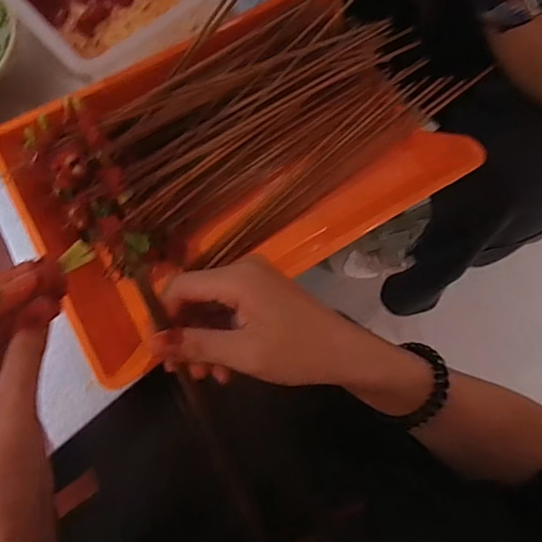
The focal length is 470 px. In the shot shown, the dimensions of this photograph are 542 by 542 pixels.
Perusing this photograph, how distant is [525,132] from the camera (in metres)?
0.555

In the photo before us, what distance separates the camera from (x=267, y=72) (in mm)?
427

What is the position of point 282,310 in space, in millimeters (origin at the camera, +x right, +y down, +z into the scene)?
(5, 21, 288)

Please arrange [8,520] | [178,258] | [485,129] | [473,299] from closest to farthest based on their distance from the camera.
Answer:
[8,520], [178,258], [485,129], [473,299]

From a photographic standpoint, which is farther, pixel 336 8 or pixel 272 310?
pixel 336 8

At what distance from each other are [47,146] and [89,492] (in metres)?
0.332

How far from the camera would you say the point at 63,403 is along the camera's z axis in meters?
0.411

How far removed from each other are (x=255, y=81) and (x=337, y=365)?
0.270 m

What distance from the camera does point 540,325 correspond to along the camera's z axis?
1460mm

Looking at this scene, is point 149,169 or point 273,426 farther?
point 273,426

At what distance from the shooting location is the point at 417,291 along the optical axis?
2.383 ft

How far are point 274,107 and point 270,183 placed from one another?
74mm

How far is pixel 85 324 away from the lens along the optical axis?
377 mm

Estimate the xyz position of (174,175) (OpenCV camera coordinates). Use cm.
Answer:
(-9.0, -8.8, 41.4)

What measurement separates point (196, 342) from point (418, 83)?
35.9cm

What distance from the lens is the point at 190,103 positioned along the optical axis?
1.338 feet

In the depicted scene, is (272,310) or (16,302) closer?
(16,302)

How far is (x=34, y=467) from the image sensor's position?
24.2 centimetres

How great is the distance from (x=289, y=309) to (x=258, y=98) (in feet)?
0.772

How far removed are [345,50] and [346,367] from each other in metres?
0.305

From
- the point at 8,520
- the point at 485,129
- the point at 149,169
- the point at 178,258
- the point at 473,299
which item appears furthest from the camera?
the point at 473,299

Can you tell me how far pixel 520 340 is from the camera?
1.490 m

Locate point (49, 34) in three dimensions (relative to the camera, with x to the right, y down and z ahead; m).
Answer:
(-0.202, -0.214, 0.379)
